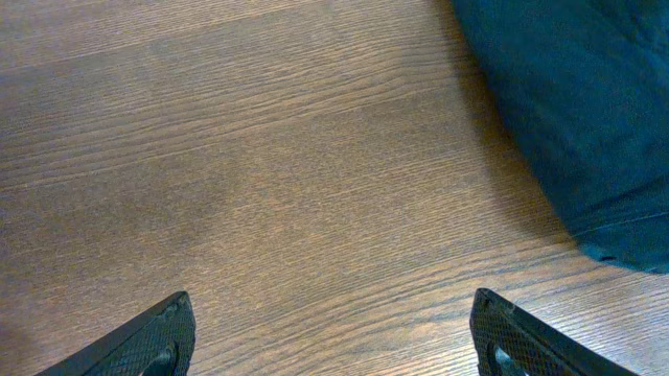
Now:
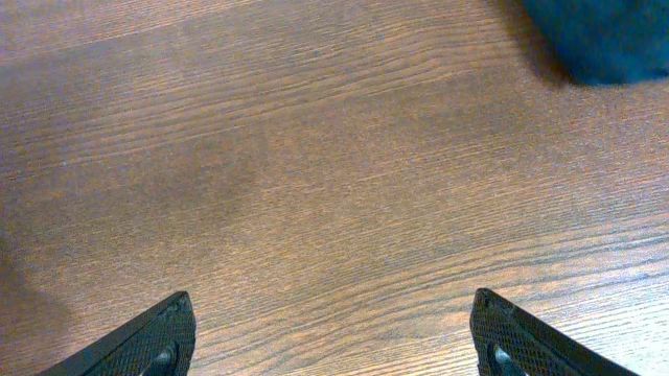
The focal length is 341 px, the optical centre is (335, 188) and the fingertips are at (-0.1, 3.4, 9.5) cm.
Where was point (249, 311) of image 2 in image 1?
[220, 331]
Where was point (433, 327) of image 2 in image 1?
[403, 339]
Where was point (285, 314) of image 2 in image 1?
[258, 333]
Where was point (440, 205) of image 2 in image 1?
[407, 219]
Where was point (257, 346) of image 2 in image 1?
[229, 366]
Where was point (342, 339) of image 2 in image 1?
[314, 355]
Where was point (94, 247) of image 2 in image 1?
[57, 271]
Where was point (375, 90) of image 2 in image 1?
[343, 108]
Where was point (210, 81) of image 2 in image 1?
[179, 101]
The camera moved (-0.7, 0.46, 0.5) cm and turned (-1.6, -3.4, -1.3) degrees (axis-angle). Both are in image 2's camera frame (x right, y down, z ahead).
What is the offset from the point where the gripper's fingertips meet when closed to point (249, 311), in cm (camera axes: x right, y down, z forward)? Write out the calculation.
In image 1: (220, 331)
Lens distortion: small
Without the rotation = (220, 331) rotated by (1.6, 3.4, 1.3) degrees = (240, 315)
Parallax in x = 240 - 249 = -9 px, too small to triangulate
Estimated depth ≈ 22.0 cm
Right of the camera = (x - centre x) · depth / focal length = (249 - 335) · 22.0 / 341 = -5.5 cm
Down from the camera = (y - centre y) · depth / focal length = (311 - 188) · 22.0 / 341 = 7.9 cm
Offset = (right, down, depth) - fingertips = (-5.5, 7.9, 22.0) - (-0.1, 3.4, 9.5) = (-5.4, 4.5, 12.5) cm
If I closed now, would that point be between the fingertips? no
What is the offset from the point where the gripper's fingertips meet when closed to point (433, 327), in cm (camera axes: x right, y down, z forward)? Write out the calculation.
In image 1: (403, 339)
Lens distortion: small
Without the rotation = (403, 339) rotated by (1.6, 3.4, 1.3) degrees = (420, 331)
Parallax in x = 420 - 433 = -13 px
Pixels from centre = 420 - 335 = 85 px
Depth = (focal length · move right - pixels from centre · move ahead) / parallax = (341 · (-0.7) - 85 · 0.5) / (-13) = (-238.7 - 42.5) / (-13) = -281.2 / (-13) = 21.6 cm
Right of the camera = (x - centre x) · depth / focal length = (433 - 335) · 21.6 / 341 = 6.2 cm
Down from the camera = (y - centre y) · depth / focal length = (327 - 188) · 21.6 / 341 = 8.8 cm
Offset = (right, down, depth) - fingertips = (6.2, 8.8, 21.6) - (-0.1, 3.4, 9.5) = (6.3, 5.4, 12.1) cm
If I closed now, would that point be between the fingertips? no
